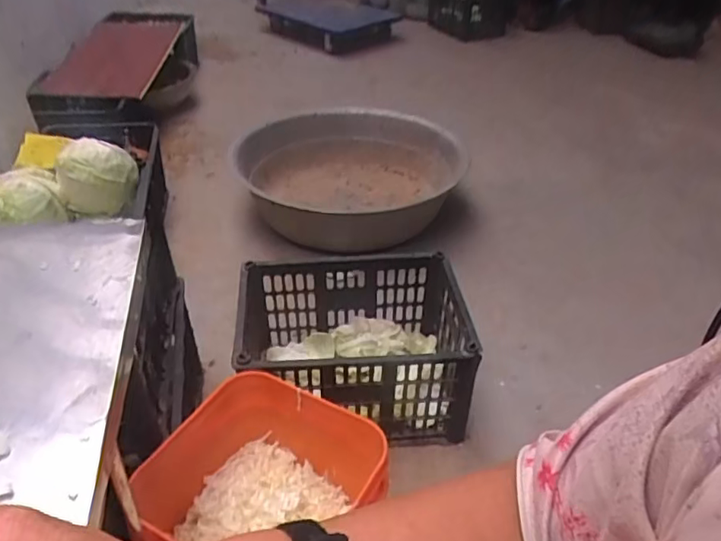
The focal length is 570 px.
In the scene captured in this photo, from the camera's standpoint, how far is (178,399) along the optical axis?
1.077 m

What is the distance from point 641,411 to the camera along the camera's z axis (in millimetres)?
278

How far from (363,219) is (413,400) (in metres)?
0.669

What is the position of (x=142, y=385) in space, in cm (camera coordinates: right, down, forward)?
(-32.7, 17.3, 86.2)

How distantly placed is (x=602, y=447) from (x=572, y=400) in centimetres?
126.5

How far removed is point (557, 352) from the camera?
1587 millimetres

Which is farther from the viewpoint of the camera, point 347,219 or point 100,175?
point 347,219

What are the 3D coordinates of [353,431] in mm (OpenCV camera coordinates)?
(-12, 257, 918)

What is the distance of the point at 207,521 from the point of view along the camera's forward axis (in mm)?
936

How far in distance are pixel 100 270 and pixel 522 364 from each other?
1.238 m

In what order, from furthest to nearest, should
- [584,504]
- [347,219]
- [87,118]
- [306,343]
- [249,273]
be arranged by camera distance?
[87,118], [347,219], [306,343], [249,273], [584,504]

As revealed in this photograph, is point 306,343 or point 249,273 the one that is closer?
point 249,273

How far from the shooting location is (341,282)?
1.373 meters

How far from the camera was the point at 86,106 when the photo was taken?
2212mm

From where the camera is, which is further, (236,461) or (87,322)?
(236,461)

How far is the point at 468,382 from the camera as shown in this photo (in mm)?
1205

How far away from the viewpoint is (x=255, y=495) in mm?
937

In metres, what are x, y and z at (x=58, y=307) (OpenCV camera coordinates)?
(-0.225, 0.027, 0.428)

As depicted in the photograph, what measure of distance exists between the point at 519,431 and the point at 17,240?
1149mm

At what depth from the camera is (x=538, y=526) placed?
0.312 meters

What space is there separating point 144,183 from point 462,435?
83.7cm

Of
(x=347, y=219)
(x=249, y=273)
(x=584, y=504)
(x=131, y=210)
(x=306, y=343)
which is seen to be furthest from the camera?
(x=347, y=219)

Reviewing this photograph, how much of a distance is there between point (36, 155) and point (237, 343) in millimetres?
1111
